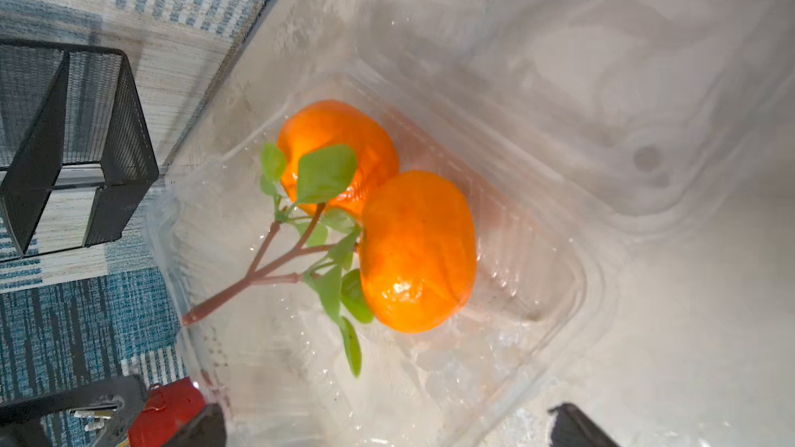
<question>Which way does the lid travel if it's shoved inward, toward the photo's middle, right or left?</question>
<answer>Left.</answer>
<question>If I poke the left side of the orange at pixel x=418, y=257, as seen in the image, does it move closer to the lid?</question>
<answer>Yes.</answer>
